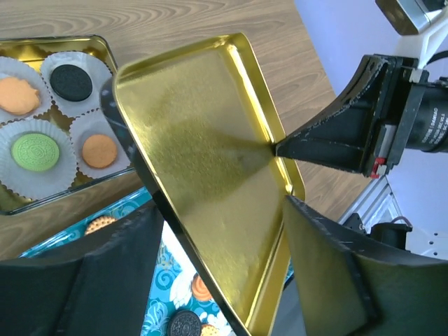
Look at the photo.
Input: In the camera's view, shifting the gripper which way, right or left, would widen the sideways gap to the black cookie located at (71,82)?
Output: right
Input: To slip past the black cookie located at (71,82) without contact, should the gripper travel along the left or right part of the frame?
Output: right
